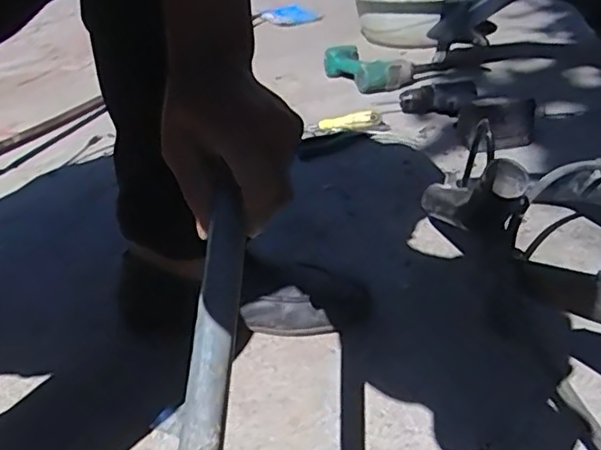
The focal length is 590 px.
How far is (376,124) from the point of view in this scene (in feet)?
3.38

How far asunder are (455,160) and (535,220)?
0.679ft

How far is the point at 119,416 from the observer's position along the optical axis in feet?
1.71

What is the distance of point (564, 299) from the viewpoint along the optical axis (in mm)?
410

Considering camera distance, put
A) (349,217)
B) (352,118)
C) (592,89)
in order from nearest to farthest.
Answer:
(349,217), (352,118), (592,89)

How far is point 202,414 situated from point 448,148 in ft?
2.60

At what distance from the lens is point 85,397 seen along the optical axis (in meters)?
0.54

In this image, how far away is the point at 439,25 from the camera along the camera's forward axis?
1.30m

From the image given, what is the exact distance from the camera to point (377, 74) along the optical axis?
1.21 metres

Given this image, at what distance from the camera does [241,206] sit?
0.35m

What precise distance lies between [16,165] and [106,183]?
0.538 feet

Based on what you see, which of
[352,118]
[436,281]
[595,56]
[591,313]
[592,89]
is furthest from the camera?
[595,56]

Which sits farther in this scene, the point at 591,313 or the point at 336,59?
the point at 336,59

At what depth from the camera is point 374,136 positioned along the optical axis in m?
1.02

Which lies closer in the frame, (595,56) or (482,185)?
(482,185)

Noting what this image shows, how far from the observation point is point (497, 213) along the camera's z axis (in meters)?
0.51

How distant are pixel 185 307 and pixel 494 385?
0.29 meters

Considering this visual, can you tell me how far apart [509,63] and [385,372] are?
1.00m

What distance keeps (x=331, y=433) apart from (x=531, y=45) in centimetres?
136.1

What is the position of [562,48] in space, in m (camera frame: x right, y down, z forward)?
(0.670, -0.452, 1.519)

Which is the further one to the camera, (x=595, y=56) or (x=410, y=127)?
(x=595, y=56)

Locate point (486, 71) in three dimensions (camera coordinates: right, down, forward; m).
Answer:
(0.413, -0.339, 1.314)

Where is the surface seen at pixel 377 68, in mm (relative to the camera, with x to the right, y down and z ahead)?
(156, -318, 1207)
